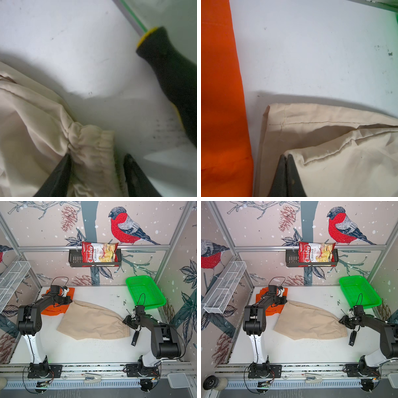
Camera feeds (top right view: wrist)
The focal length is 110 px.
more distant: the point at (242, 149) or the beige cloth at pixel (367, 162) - the beige cloth at pixel (367, 162)
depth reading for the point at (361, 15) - 317 millimetres
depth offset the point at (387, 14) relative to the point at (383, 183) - 177 millimetres
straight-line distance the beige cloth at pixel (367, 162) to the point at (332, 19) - 274 millimetres
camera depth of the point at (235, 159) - 115 millimetres
